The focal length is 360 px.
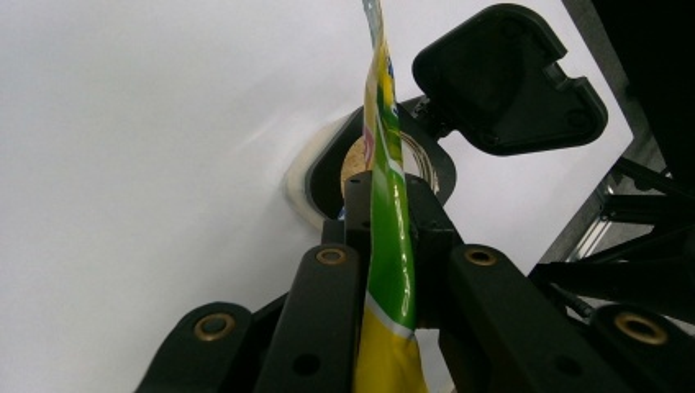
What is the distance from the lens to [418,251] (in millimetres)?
85

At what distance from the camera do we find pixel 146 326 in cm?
22.6

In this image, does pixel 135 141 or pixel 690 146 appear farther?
pixel 690 146

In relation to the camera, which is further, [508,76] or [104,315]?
[104,315]

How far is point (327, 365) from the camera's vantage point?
0.050 m

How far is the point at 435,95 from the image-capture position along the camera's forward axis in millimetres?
187

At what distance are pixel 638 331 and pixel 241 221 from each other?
222mm

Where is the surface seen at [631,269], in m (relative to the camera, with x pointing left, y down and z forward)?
(-0.357, 0.092, 0.443)

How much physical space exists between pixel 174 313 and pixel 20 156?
0.127m

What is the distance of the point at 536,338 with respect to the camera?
0.178 ft

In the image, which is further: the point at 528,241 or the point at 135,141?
the point at 528,241

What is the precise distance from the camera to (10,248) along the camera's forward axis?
0.655 feet

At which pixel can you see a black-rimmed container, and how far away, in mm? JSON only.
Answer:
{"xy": [328, 174], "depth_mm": 183}

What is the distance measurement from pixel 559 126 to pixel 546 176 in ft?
0.711

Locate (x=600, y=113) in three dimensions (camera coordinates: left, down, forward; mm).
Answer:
(-98, -32, 137)

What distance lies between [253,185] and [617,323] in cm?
22.0

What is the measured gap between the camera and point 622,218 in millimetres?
1321

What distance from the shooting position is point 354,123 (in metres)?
0.188
